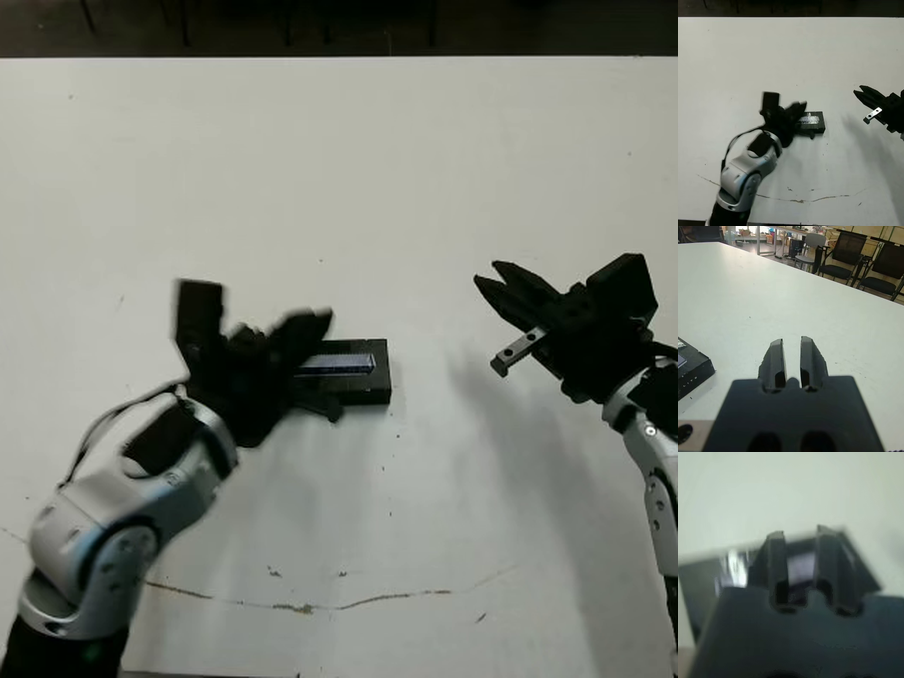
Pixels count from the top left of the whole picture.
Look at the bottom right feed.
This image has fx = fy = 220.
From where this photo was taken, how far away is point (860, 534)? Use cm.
I'd estimate 22.1 centimeters.
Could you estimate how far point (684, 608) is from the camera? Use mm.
Its depth is about 129 millimeters.
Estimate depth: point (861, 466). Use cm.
30.6 centimeters or so.
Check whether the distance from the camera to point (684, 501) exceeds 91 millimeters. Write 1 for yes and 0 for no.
1
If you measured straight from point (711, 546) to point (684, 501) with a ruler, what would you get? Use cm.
4.6 centimeters or so.
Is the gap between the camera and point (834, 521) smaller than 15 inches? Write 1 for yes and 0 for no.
1
